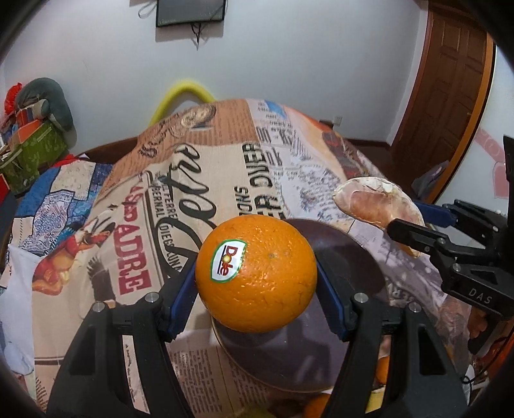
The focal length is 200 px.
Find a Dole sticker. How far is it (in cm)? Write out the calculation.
Pixel: (227, 260)
Endpoints: (220, 282), (233, 239)
Apparent size = sqrt((233 - 220)^2 + (282 - 239)^2) = 45 px
Physical size: about 2.0 cm
Depth = focal length * physical size / apparent size = 200 * 2.0 / 45 = 8.9 cm
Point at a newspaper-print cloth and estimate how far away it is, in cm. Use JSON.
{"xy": [213, 163], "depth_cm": 35.3}
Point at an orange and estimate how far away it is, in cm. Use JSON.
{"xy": [256, 272], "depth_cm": 7.9}
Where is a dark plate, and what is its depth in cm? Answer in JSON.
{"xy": [300, 356], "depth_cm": 14.3}
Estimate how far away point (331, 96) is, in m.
1.357
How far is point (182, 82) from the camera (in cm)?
100.4
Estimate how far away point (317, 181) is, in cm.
34.9
